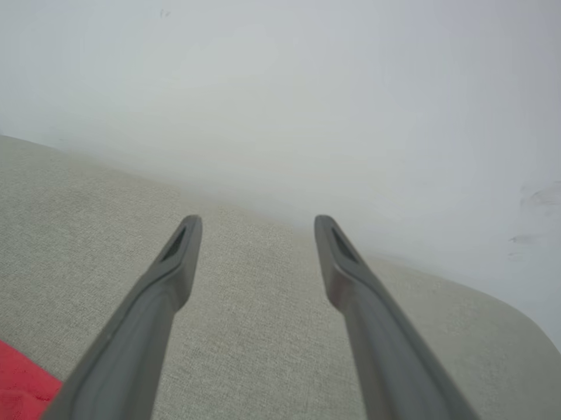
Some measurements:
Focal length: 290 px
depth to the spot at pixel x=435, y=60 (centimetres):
45.0
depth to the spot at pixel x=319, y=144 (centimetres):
56.0
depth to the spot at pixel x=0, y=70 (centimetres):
66.4
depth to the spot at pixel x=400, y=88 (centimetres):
47.9
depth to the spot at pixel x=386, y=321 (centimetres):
7.2
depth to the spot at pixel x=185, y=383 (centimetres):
23.3
